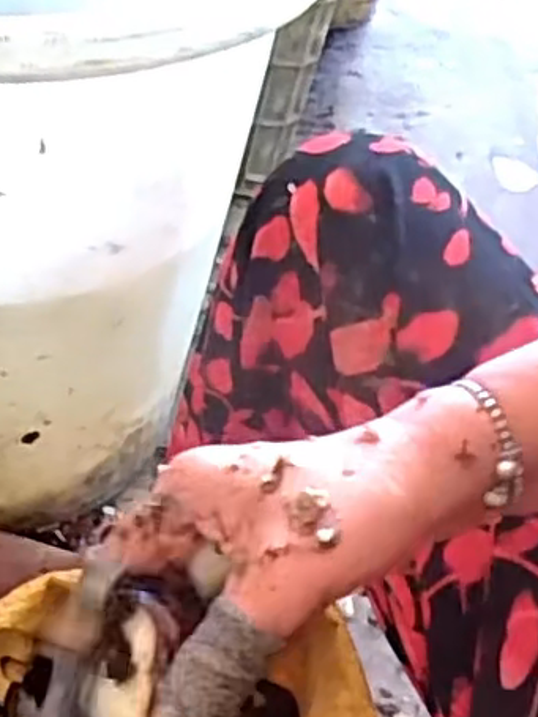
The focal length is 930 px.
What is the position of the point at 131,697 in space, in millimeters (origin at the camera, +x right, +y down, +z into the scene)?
(-43, 106, 288)

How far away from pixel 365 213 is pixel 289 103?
0.783m

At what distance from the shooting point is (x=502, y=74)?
1.750m

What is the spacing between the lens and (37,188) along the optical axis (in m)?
0.529

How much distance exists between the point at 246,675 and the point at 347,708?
196 millimetres

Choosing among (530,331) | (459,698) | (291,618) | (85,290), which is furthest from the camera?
(85,290)

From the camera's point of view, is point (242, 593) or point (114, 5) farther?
point (114, 5)

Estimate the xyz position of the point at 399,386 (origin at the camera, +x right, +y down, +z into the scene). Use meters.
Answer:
(0.057, 0.013, 0.429)

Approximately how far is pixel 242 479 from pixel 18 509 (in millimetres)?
528

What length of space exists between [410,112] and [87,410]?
3.405 feet

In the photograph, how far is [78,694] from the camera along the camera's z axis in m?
0.299

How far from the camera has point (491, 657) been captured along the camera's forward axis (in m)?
0.388

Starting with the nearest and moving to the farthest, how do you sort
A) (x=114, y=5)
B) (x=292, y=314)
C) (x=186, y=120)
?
1. (x=292, y=314)
2. (x=186, y=120)
3. (x=114, y=5)

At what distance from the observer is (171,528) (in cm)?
30.6

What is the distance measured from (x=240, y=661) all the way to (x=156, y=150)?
36.0cm

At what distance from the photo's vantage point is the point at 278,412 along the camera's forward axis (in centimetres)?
51.4

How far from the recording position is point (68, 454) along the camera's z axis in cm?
74.3

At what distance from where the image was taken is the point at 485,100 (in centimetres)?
162.7

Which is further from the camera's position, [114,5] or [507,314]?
[114,5]

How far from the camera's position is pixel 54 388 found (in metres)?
0.671

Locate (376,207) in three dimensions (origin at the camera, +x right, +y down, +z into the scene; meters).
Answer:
(0.049, -0.072, 0.454)

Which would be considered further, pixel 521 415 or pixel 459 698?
pixel 459 698
